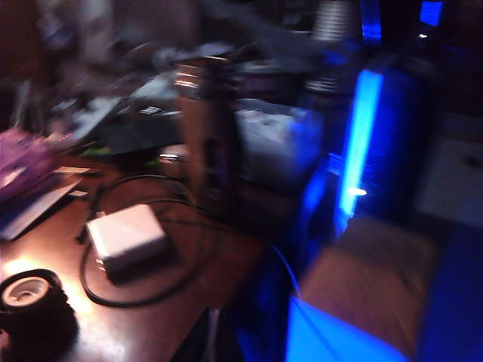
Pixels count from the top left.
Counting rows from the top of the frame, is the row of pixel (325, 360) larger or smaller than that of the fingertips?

The row number is larger for pixel (325, 360).

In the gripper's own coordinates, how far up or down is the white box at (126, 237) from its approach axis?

You'd move 0.204 metres down.

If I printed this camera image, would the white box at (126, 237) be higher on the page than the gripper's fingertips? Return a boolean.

True.

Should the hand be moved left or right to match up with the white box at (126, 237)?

Going by the photo, left.

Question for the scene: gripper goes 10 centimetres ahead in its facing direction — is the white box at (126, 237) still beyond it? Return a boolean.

true

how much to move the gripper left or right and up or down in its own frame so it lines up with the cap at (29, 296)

You'd move 0.212 metres left and 0.199 metres down.

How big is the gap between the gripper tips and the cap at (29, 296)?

Something like 0.335 metres.

